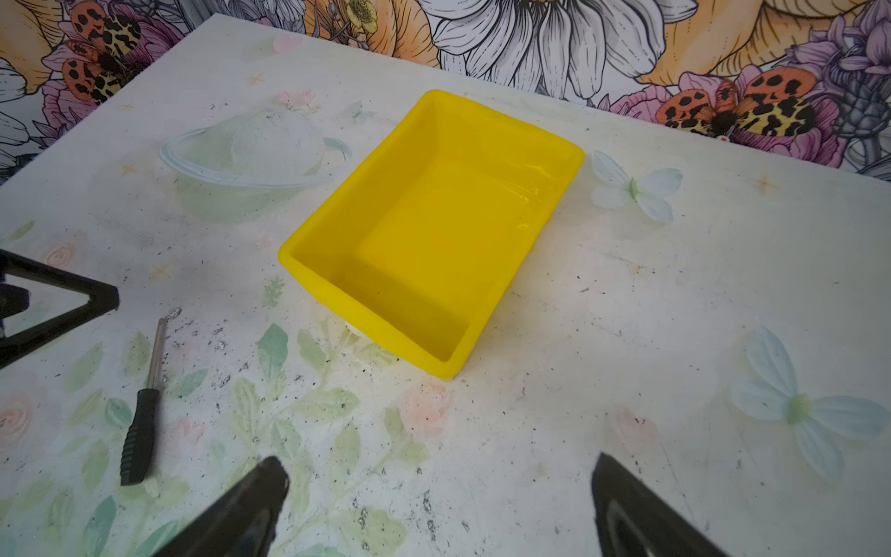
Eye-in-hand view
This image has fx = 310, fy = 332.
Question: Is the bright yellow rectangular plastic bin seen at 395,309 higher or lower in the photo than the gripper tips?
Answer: higher

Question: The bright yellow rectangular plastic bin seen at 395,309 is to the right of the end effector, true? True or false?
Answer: false

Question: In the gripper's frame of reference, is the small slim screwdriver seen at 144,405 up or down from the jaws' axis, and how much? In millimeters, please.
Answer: 127 mm down

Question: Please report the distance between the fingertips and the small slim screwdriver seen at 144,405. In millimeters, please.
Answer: ~329 mm

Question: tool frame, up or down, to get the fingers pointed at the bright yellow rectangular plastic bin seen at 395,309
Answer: down

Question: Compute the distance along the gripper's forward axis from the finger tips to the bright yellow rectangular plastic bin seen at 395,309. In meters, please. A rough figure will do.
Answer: ~0.21 m

